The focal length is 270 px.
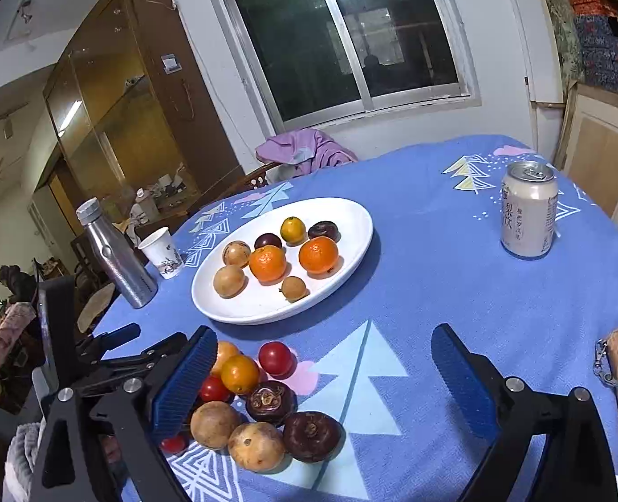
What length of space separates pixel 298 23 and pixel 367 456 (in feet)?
5.616

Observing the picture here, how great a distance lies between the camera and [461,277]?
0.251 meters

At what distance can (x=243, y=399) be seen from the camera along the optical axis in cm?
22.9

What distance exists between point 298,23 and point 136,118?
1.010 metres

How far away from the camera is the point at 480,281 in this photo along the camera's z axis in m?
0.236

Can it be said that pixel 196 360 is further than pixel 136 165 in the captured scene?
No

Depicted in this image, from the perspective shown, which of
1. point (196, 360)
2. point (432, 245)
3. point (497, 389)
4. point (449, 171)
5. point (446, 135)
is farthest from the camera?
point (446, 135)

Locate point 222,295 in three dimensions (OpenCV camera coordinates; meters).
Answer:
(-0.116, 0.059, 0.351)

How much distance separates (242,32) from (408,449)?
1.818m

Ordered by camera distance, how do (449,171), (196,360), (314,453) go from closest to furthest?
(196,360), (314,453), (449,171)

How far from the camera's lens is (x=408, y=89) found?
120.8 cm

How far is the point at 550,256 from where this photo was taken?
210mm

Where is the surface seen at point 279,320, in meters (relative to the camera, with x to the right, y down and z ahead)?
(-0.030, 0.070, 0.271)

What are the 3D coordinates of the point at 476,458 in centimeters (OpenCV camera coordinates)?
(10.6, 13.6, 11.5)

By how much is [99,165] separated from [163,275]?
1554 mm

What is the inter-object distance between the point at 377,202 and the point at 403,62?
1196 mm

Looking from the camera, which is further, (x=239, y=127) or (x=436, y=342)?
(x=239, y=127)

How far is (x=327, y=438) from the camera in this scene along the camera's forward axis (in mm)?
158

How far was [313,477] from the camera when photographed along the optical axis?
0.487ft

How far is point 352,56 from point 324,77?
20.8cm

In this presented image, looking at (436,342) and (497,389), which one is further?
(436,342)

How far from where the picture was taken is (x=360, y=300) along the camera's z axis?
0.920 feet

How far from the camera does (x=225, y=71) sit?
4.106 feet
